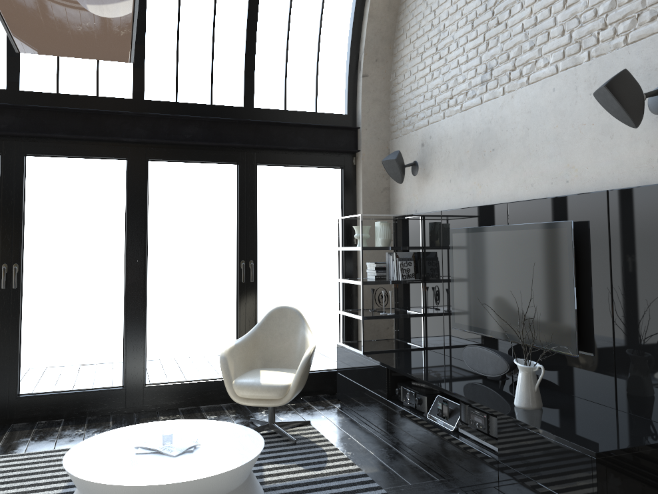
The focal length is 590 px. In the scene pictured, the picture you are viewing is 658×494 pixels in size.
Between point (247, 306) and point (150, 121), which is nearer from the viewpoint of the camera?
point (150, 121)

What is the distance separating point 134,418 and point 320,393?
1728 mm

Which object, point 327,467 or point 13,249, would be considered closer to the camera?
point 327,467

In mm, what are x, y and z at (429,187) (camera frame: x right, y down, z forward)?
(894, -532, 5202)

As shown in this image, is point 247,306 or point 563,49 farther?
point 247,306

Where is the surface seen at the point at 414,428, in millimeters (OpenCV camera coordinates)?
(576, 1215, 4064)

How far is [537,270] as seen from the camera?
3.66 meters

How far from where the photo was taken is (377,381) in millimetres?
4615

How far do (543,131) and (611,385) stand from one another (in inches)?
62.9

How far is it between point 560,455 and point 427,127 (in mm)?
3193

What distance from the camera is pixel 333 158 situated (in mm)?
5894

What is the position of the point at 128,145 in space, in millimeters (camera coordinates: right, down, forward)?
(-1806, -910, 5240)

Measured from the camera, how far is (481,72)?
4.43 metres

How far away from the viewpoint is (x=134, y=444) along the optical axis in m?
3.46

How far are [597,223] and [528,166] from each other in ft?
2.63

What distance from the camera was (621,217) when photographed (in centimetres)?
313

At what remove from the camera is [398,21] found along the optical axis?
5735mm

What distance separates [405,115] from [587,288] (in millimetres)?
2809

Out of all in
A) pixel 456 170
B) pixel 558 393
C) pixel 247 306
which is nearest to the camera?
pixel 558 393

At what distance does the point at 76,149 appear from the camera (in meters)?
5.08

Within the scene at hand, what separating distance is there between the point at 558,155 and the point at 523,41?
2.91ft

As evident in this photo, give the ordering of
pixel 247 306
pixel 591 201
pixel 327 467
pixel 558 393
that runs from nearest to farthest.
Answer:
pixel 591 201, pixel 558 393, pixel 327 467, pixel 247 306

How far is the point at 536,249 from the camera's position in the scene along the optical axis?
367 cm
